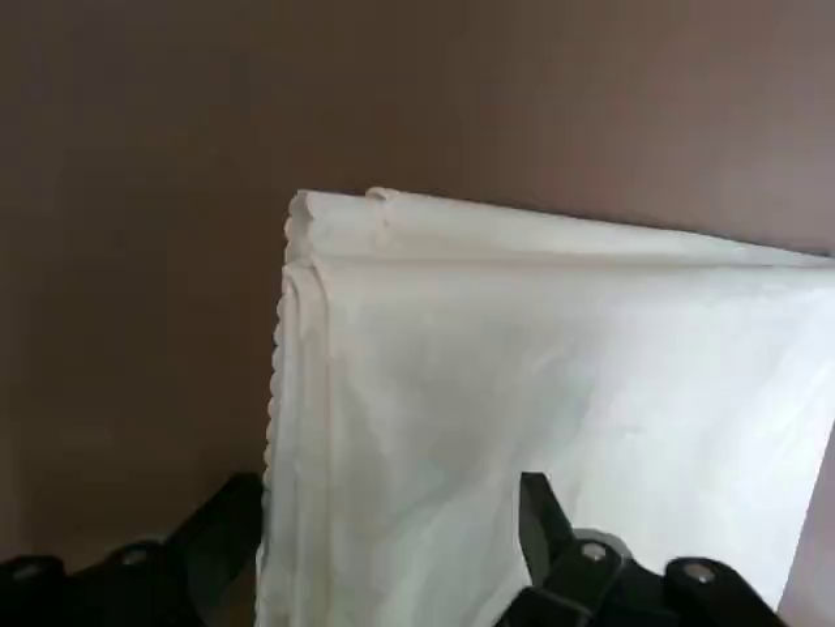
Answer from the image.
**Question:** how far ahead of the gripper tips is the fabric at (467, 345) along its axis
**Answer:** 0.7 cm

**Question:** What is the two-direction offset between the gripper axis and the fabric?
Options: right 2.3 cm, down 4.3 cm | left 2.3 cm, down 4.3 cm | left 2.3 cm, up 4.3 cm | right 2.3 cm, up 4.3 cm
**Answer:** right 2.3 cm, up 4.3 cm

